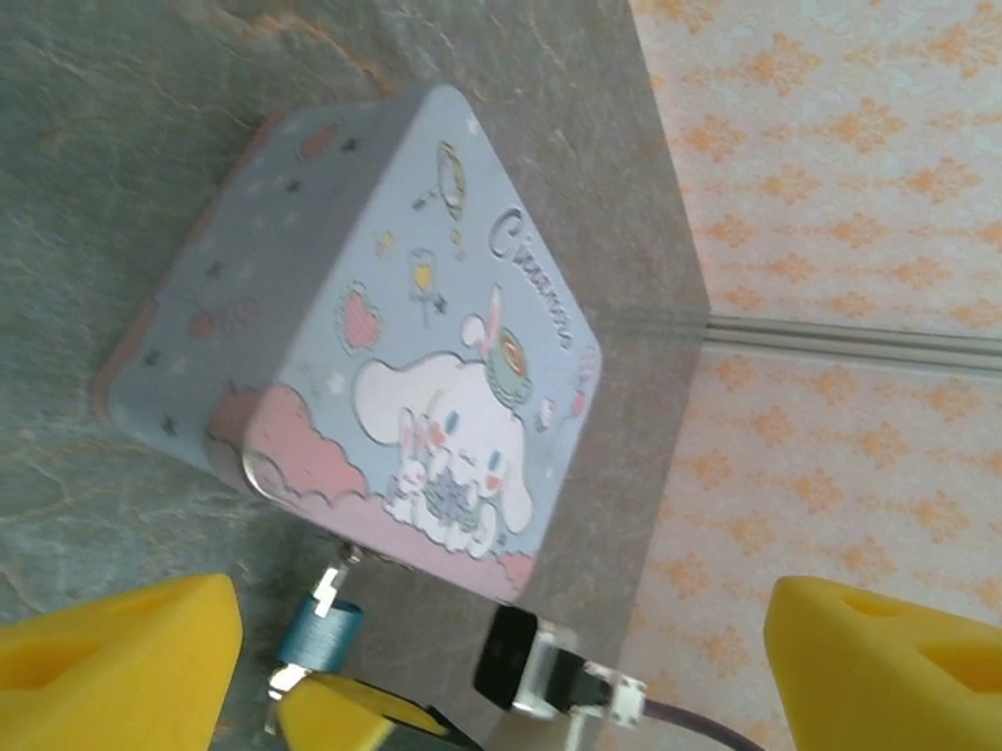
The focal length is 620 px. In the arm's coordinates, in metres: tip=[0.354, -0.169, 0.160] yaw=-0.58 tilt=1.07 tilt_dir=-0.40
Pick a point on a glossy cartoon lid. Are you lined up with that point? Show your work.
Glossy cartoon lid: at (440, 360)
Going straight down, the gripper lands at: (29, 434)
Gap right in the picture ≈ 0.085 m
Gap up in the picture ≈ 0.009 m
Picture right, in the arm's axes = (cos(yaw), sin(yaw)) = (cos(-0.58), sin(-0.58)) = (0.836, -0.548)
Picture up, in the arm's axes = (-sin(yaw), cos(yaw)) = (0.548, 0.836)
Move = gap right × picture right + gap up × picture up = 0.085 × (0.836, -0.548) + 0.009 × (0.548, 0.836) = (0.076, -0.039) m
Goal = tip + move = (0.354, -0.169) + (0.076, -0.039) = (0.430, -0.208) m
Distance to move = √(0.076² + (-0.039)²) = 0.085 m
Lined up (within 0.02 m)? 0.085 ≥ 0.02, so no
